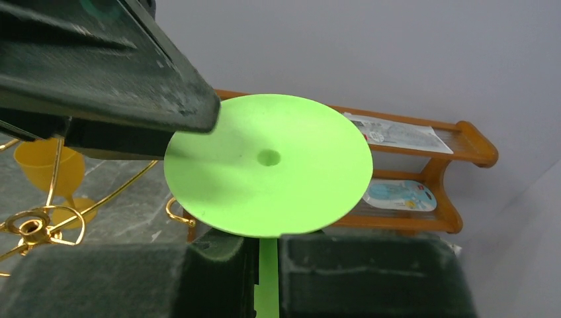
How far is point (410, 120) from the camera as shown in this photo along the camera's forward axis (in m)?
0.512

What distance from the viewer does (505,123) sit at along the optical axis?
524 mm

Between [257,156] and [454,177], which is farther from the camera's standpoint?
[454,177]

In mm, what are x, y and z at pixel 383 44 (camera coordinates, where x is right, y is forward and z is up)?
(175, 512, 203)

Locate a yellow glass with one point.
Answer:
(49,165)

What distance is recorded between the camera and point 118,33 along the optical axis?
8.9 cm

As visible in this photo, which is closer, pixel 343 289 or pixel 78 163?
pixel 343 289

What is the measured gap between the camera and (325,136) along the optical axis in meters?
0.109

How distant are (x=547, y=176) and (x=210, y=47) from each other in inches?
28.34

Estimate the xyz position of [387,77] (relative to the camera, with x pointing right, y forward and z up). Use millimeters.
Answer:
(193, 542, 152)

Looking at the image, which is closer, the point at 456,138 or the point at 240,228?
the point at 240,228

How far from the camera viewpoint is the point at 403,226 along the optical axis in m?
0.504

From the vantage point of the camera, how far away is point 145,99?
3.39 inches

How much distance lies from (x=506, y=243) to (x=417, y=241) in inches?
28.14

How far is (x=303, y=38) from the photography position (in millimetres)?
548

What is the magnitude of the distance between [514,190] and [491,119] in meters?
0.181

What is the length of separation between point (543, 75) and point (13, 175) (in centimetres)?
100.6

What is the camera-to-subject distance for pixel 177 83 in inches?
3.51
